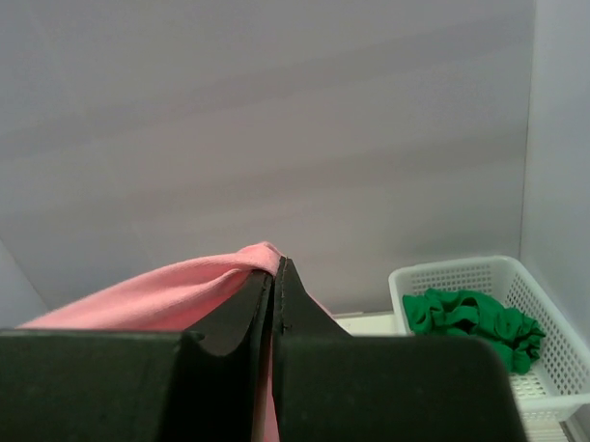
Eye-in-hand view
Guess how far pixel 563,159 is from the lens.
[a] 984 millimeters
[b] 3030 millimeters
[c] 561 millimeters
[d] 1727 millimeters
[c]
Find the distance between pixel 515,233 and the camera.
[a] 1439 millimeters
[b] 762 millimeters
[b]
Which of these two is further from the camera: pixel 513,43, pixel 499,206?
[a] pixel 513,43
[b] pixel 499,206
[b]
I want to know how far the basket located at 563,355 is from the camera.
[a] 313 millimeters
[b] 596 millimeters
[b]
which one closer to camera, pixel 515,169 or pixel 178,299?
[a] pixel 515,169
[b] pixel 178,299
[b]
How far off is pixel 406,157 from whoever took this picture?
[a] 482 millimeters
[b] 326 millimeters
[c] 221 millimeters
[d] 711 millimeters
[d]
